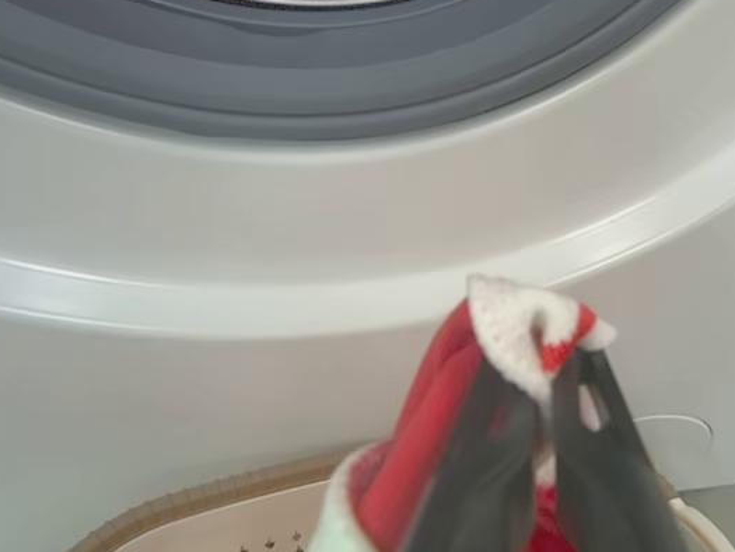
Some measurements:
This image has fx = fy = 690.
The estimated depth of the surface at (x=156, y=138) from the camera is 0.23 m.
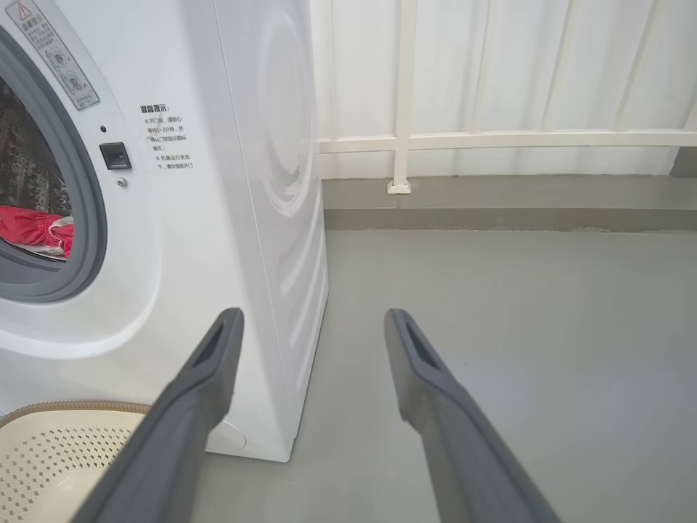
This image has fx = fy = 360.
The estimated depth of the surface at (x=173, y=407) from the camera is 0.06 m.
